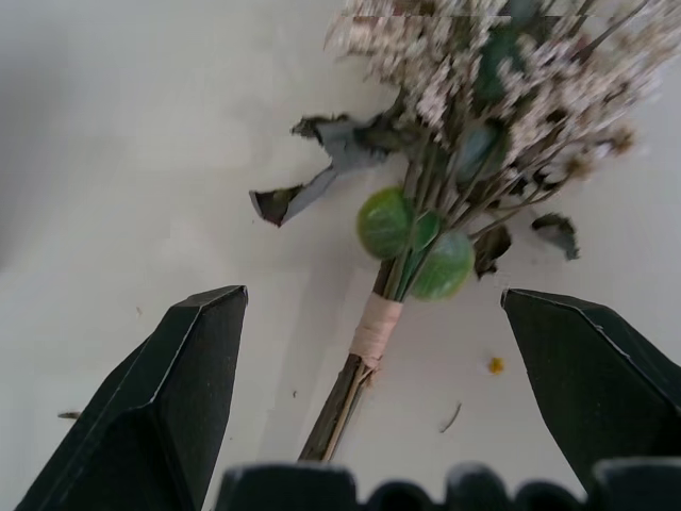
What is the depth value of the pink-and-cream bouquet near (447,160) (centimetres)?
About 15.5 centimetres.

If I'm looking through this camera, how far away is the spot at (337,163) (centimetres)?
About 16.8 centimetres.

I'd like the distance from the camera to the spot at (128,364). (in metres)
About 0.065 metres.

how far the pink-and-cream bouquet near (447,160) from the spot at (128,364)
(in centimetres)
About 12.7 centimetres.

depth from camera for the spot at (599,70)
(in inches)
About 5.7 inches.

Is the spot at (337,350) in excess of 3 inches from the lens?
Yes.

